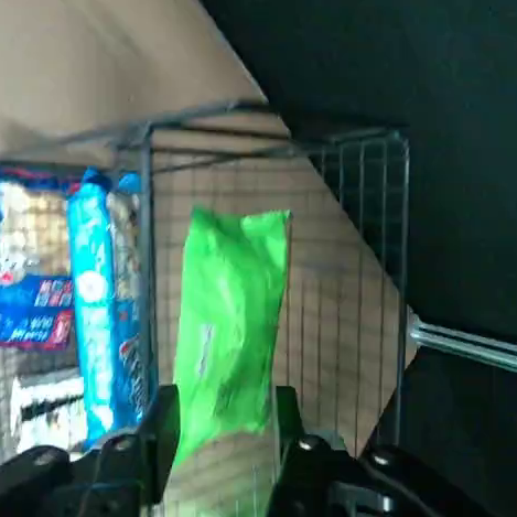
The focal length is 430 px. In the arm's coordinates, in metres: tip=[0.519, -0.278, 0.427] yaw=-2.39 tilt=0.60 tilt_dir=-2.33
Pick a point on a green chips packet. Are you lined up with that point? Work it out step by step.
Green chips packet: pixel (230, 326)
Going straight down, the gripper lands at: (173, 367)
Offset right in the picture ≈ 0.019 m
Offset up in the picture ≈ 0.020 m
Picture right, in the arm's axes = (cos(yaw), sin(yaw)) = (cos(-2.39), sin(-2.39)) = (-0.731, -0.683)
Picture up, in the arm's axes = (-sin(yaw), cos(yaw)) = (0.683, -0.731)
Move = offset right · picture right + offset up · picture up = 0.019 · (-0.731, -0.683) + 0.020 · (0.683, -0.731) = (0.000, -0.028) m
Target = tip + move = (0.519, -0.278) + (0.000, -0.028) = (0.519, -0.306) m
Distance to move = √(0.000² + (-0.028)²) = 0.028 m
Lined up (within 0.02 m)? 0.028 ≥ 0.02, so no
